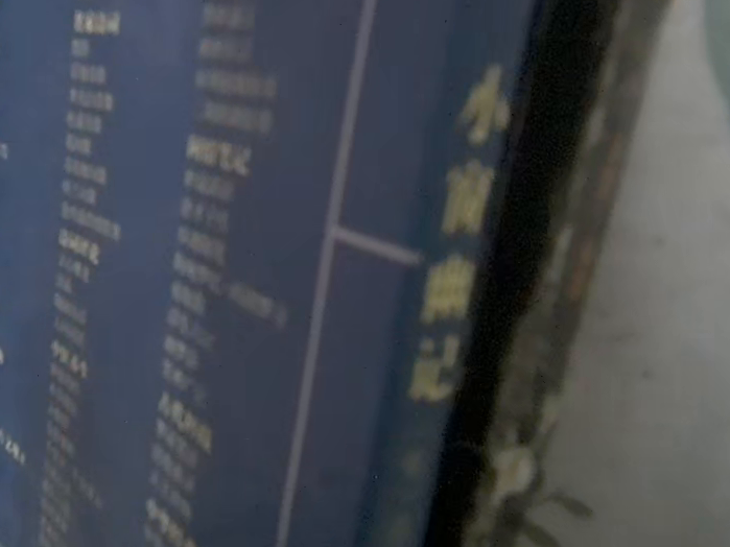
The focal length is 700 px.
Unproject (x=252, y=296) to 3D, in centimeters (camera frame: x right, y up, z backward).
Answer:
(-1.2, -0.2, -7.3)

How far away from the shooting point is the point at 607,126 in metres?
0.08

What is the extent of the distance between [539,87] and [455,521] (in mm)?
47

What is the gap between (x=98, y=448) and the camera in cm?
9.1

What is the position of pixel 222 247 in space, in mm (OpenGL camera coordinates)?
(-15, 3, -75)

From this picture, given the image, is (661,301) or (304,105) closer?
(304,105)

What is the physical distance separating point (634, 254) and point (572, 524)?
33 millimetres

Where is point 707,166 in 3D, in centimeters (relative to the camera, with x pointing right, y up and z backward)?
(3.4, 1.1, -8.9)

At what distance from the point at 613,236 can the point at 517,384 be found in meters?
0.02

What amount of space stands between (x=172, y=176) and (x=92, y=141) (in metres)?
0.02

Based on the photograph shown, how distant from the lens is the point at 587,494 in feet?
0.33

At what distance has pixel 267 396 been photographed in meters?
0.07

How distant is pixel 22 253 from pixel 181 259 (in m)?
0.04

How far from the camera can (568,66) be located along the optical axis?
0.08 meters

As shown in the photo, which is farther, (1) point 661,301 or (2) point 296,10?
(1) point 661,301

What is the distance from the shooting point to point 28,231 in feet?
0.32

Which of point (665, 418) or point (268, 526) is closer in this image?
point (268, 526)

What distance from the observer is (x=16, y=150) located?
0.10m

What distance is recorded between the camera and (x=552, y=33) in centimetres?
7.7

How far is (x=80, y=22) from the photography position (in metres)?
0.09
